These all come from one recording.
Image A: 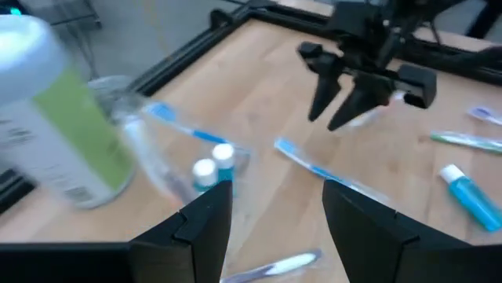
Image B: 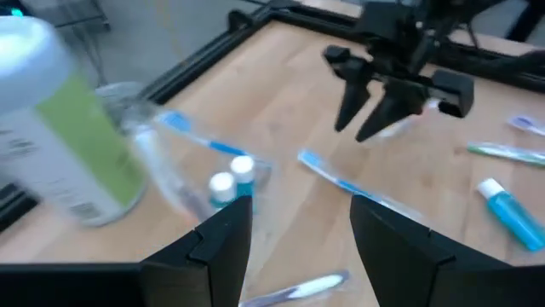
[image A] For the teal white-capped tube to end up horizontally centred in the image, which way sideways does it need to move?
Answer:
left
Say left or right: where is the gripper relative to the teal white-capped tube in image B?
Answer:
left
